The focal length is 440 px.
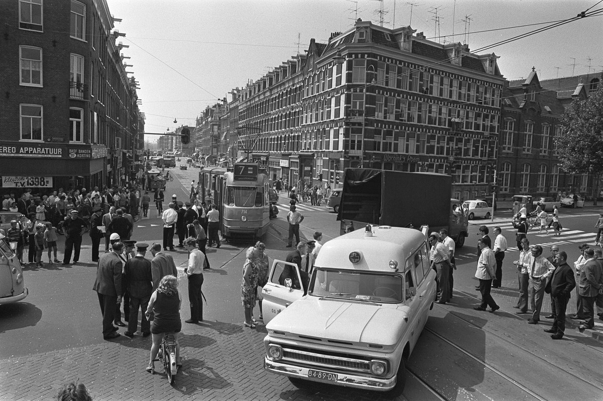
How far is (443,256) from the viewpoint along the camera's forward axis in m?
11.1

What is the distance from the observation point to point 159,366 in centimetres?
711

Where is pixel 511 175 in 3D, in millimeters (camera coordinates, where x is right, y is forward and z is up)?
(25875, 54438, 3068)

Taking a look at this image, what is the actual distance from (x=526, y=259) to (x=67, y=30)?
85.5ft

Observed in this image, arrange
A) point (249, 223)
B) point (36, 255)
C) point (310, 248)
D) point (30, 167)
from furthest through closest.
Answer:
point (30, 167) > point (249, 223) > point (36, 255) > point (310, 248)

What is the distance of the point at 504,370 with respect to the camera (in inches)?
291

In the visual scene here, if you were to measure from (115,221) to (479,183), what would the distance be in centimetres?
4614

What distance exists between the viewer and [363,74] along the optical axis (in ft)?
133

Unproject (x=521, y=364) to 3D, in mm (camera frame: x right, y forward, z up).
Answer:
(3810, 7648, -2843)

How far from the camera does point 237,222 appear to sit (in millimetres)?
18422

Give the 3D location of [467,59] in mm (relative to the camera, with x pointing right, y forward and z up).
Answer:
(18405, 49062, 15724)

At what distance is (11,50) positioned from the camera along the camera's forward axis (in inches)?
939

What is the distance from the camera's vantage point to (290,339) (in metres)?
6.08

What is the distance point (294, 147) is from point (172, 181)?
20671mm

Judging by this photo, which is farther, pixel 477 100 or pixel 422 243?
pixel 477 100

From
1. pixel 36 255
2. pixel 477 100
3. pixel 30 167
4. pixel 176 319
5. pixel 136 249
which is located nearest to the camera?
pixel 176 319

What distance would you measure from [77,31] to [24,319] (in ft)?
74.1

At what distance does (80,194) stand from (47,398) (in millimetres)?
20817

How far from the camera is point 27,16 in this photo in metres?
24.1

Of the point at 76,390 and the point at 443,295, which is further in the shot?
the point at 443,295

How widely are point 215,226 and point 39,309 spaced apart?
840cm

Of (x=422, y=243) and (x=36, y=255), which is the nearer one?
(x=422, y=243)

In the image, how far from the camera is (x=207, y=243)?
18516 millimetres
